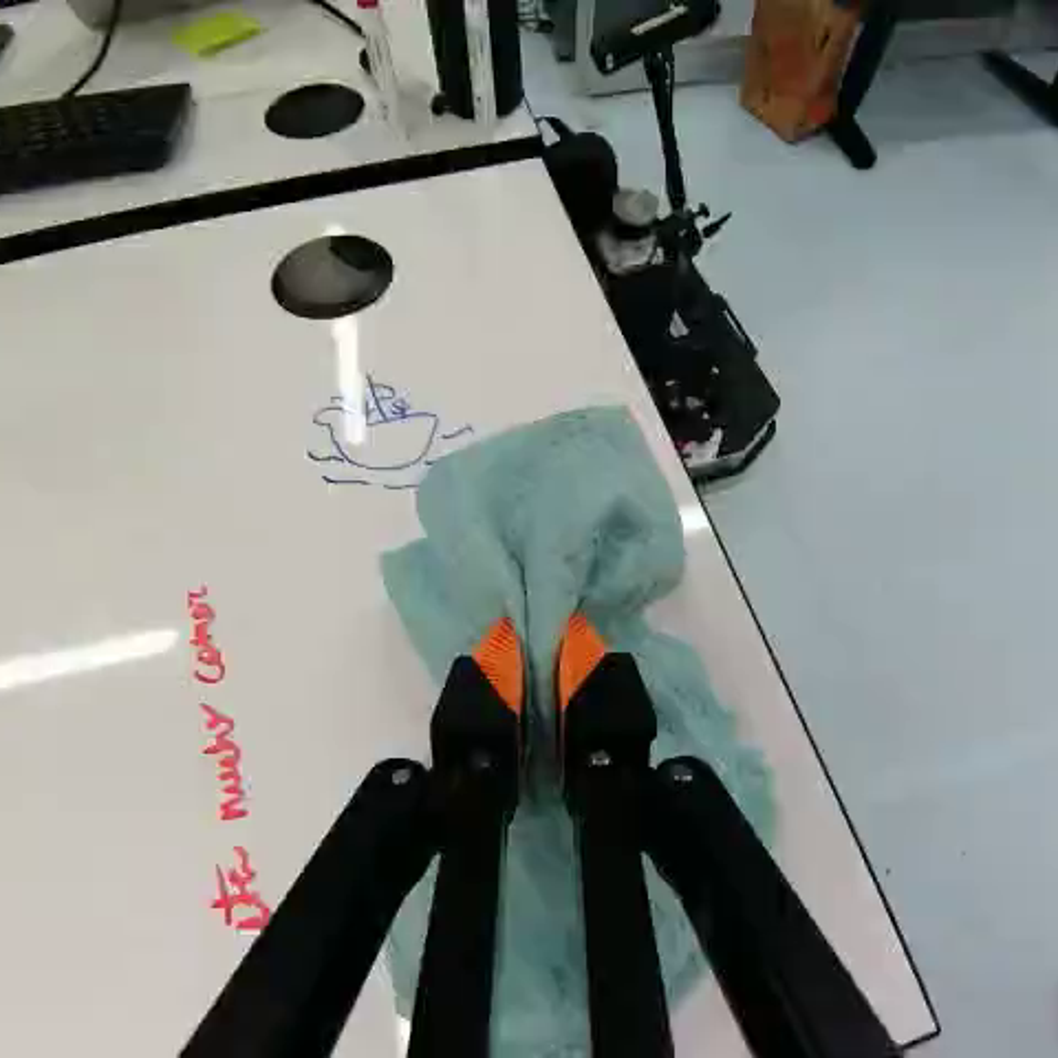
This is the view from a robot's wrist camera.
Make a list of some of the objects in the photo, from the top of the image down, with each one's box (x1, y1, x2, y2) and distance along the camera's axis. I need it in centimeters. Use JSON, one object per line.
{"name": "cardboard box", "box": [741, 0, 860, 141], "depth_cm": 156.8}
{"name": "yellow sticky note", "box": [172, 11, 262, 57], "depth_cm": 53.8}

